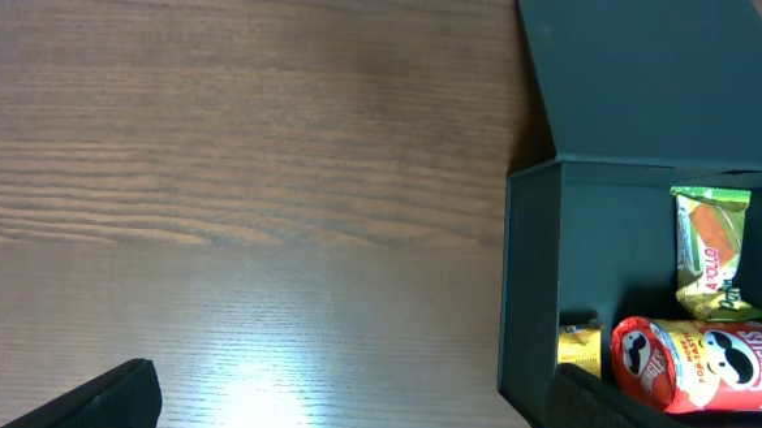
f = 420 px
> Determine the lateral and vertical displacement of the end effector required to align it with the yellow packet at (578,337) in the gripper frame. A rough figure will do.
0.18 m right, then 0.14 m down
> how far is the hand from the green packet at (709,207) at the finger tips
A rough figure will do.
0.38 m
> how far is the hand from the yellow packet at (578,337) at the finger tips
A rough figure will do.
0.29 m
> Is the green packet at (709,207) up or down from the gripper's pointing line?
down
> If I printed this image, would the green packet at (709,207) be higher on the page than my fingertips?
yes
